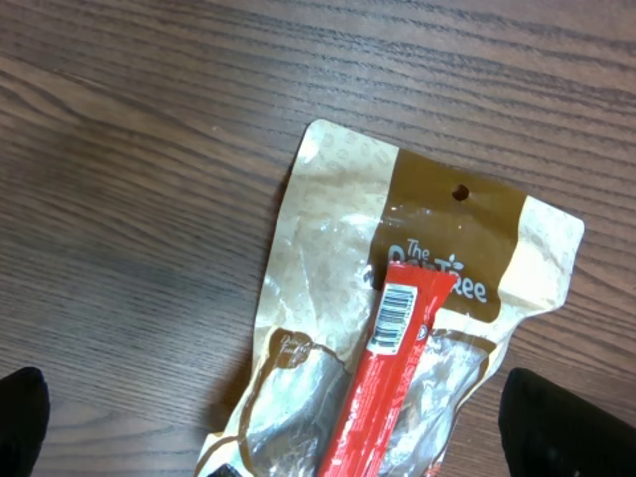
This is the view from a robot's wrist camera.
To bring the brown-and-white snack pouch within the gripper's grasp, should the gripper travel toward the camera image's left side?
no
If someone wants to set a spoon beside the brown-and-white snack pouch on the side opposite the gripper, which side, right or left, in the camera's view should they use?
right
